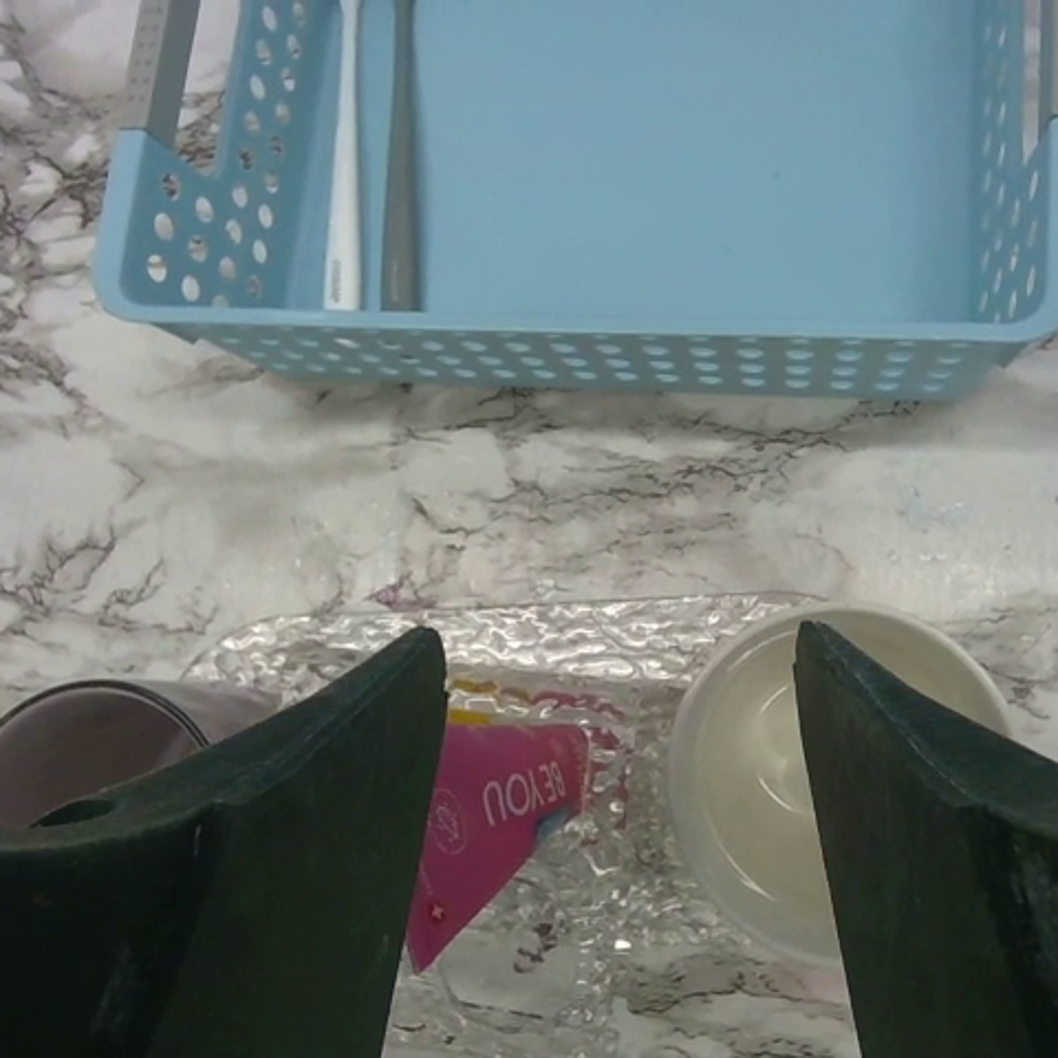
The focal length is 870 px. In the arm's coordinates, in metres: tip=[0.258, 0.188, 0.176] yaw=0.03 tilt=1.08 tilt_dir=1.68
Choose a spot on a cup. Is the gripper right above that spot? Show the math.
Cup: at (737, 770)
Spot straight below the gripper: (710, 683)
Error right in the picture ≈ 0.014 m
Error up in the picture ≈ -0.025 m
Picture right, in the arm's axes = (cos(yaw), sin(yaw)) = (cos(0.03), sin(0.03)) = (1.000, 0.030)
Picture up, in the arm's axes = (-sin(yaw), cos(yaw)) = (-0.030, 1.000)
Move = error right * picture right + error up * picture up = 0.014 * (1.000, 0.030) + (-0.025) * (-0.030, 1.000) = (0.015, -0.025) m
Goal = tip + move = (0.258, 0.188) + (0.015, -0.025) = (0.273, 0.163) m
Length of the move = sqrt(0.015^2 + (-0.025)^2) = 0.029 m
Lined up (within 0.02 m)? 0.029 >= 0.02, so no
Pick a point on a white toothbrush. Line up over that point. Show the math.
White toothbrush: at (344, 219)
Spot straight below the gripper: (710, 683)
Error right in the picture ≈ -0.141 m
Error up in the picture ≈ 0.185 m
Picture right, in the arm's axes = (cos(yaw), sin(yaw)) = (cos(0.03), sin(0.03)) = (1.000, 0.030)
Picture up, in the arm's axes = (-sin(yaw), cos(yaw)) = (-0.030, 1.000)
Move = error right * picture right + error up * picture up = -0.141 * (1.000, 0.030) + 0.185 * (-0.030, 1.000) = (-0.147, 0.181) m
Goal = tip + move = (0.258, 0.188) + (-0.147, 0.181) = (0.111, 0.369) m
Length of the move = sqrt((-0.147)^2 + 0.181^2) = 0.233 m
Lined up to begin with (within 0.02 m)? 0.233 >= 0.02, so no
